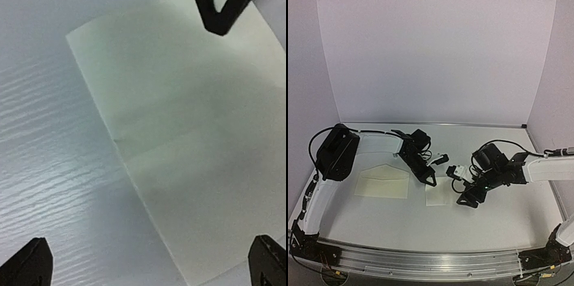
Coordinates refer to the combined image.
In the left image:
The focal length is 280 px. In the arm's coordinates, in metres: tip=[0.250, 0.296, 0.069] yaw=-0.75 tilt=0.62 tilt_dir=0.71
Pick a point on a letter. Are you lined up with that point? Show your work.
Letter: at (207, 152)
Where the gripper would land if lowered vertically: (141, 215)
Error right in the image ~ 0.042 m
Error up in the image ~ 0.040 m
Image right, in the arm's axes = (cos(yaw), sin(yaw)) = (cos(-0.75), sin(-0.75)) = (0.732, -0.682)
Image up, in the arm's axes = (-sin(yaw), cos(yaw)) = (0.682, 0.732)
Move = error right * image right + error up * image up = 0.042 * (0.732, -0.682) + 0.040 * (0.682, 0.732) = (0.058, 0.001) m
Goal = tip + move = (0.250, 0.296) + (0.058, 0.001) = (0.308, 0.297) m
Length of the move = sqrt(0.058**2 + 0.001**2) = 0.058 m
Lined up (within 0.02 m)? 0.058 >= 0.02, so no
